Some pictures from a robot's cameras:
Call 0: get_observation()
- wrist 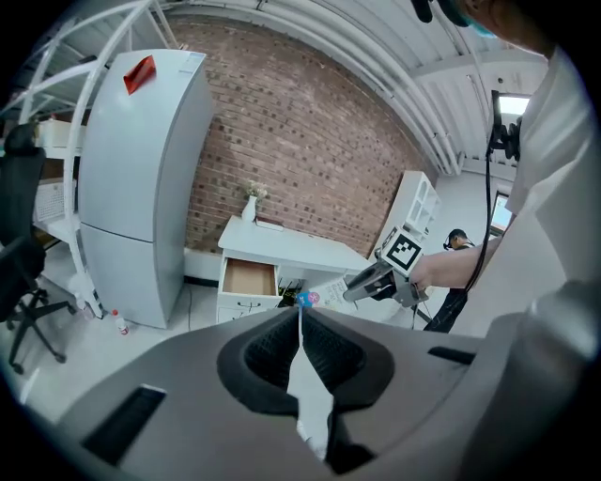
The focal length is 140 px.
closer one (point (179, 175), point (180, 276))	Point (179, 175)
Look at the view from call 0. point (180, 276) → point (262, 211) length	1.01 metres
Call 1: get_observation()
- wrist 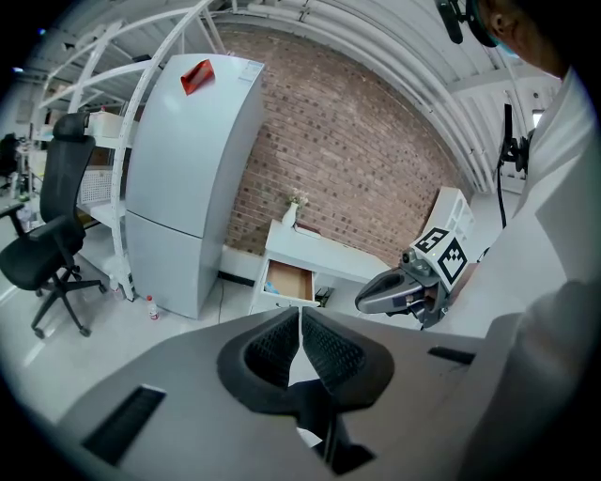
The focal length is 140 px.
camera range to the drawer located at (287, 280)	0.95 metres
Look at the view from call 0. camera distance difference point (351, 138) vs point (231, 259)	0.45 metres
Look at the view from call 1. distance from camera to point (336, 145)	1.20 metres
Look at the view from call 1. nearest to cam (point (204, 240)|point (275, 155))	Point (204, 240)
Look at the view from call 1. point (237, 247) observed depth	1.39 metres
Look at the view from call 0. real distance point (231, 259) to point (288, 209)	0.76 metres
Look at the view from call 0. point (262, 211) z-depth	1.32 metres
